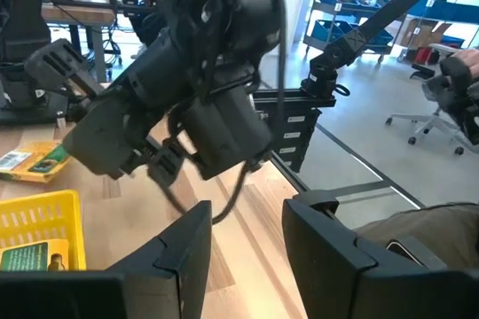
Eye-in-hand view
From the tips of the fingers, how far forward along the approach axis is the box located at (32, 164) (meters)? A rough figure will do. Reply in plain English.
Around 0.25 m to go.
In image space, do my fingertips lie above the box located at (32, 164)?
No.
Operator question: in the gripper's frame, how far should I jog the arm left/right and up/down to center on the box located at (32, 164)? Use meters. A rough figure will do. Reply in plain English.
Shift 0.26 m left and 0.07 m down.
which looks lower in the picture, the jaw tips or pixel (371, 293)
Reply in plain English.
In the picture, pixel (371, 293) appears lower than the jaw tips.
